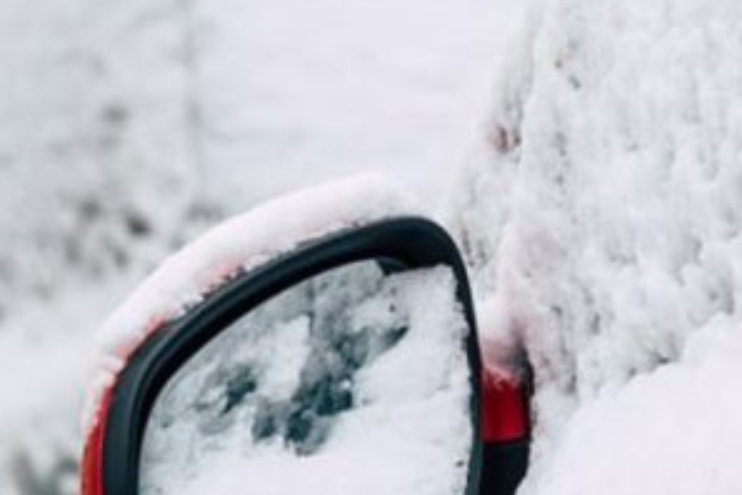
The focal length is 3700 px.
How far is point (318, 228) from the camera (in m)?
1.757
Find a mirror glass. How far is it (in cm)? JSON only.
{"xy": [316, 423], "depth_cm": 177.4}
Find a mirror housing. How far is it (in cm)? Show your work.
Position in the image: (236, 311)
Endpoints: (81, 476), (480, 356)
Apparent span = √((480 − 81)² + (476 − 356)²) = 417 px
Real span ≈ 19.9 cm
Depth = focal length × real span ÷ apparent span = 3700 × 19.9 ÷ 417 = 176.6 cm
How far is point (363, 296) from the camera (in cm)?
177.9
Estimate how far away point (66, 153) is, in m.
2.506
